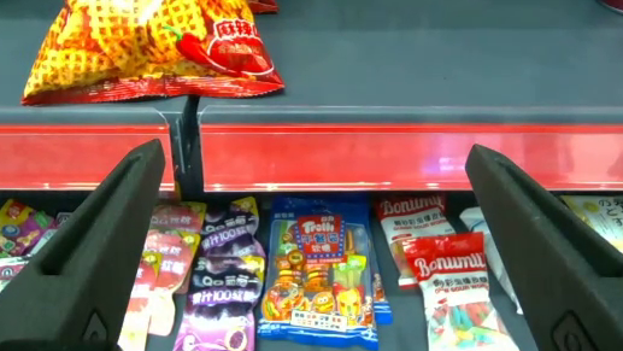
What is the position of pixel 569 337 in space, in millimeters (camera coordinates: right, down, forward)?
(51, 32, 81)

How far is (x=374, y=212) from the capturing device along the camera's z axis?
572 millimetres

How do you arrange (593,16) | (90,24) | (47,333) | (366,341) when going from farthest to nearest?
(366,341), (593,16), (90,24), (47,333)

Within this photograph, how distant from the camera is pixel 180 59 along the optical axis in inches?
7.49

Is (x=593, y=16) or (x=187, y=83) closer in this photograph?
(x=187, y=83)

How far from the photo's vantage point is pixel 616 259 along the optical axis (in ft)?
0.267

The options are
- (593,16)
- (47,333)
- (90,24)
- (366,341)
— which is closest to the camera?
(47,333)

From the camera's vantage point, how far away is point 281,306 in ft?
1.475

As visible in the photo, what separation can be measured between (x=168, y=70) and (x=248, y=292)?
0.332 meters

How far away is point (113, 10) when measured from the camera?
174mm

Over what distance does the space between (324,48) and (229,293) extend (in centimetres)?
32.6

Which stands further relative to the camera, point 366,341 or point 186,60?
point 366,341

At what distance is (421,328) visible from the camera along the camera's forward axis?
0.466 m

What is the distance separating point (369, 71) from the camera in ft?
0.758

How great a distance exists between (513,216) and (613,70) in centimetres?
20.7

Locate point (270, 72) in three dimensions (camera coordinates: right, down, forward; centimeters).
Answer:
(-2.2, -5.4, 20.7)

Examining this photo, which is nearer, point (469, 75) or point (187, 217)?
point (469, 75)

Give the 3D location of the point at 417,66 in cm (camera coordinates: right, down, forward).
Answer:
(6.3, -6.4, 23.7)

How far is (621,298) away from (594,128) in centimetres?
16.5

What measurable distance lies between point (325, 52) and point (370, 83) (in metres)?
0.044

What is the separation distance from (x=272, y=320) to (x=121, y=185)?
380mm

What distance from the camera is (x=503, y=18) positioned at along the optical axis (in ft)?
0.962

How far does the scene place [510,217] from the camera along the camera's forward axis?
10.2cm
